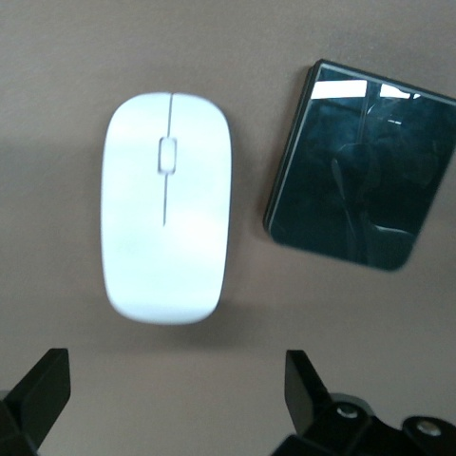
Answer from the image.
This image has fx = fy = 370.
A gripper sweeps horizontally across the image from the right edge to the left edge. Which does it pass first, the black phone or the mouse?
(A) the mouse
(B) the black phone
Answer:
(B)
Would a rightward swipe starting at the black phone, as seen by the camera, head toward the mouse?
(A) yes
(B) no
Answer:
(B)
